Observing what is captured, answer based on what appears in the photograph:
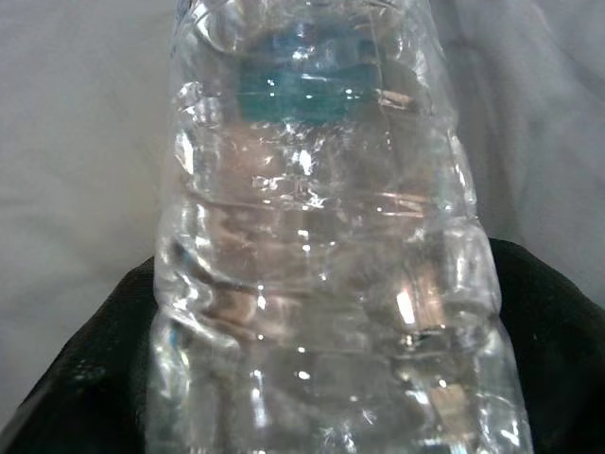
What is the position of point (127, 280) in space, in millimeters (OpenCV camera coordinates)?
(-32, 9, 68)

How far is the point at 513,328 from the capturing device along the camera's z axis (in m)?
0.065

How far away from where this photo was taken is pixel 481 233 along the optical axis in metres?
0.070

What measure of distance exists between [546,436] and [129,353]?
0.066 meters

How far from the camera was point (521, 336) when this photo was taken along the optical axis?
0.064 m

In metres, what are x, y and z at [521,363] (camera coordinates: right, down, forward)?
(0.036, 0.023, 0.064)

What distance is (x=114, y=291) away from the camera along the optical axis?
2.64 inches

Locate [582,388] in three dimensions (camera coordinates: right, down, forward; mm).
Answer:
(41, 24, 56)

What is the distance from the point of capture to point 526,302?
0.065 meters

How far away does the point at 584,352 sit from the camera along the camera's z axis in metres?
0.057

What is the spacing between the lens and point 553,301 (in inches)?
2.48

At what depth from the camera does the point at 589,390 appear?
56 millimetres

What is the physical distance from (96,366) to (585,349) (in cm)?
7.3

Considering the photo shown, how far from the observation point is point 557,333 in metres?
0.060

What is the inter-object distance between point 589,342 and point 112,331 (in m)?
0.073
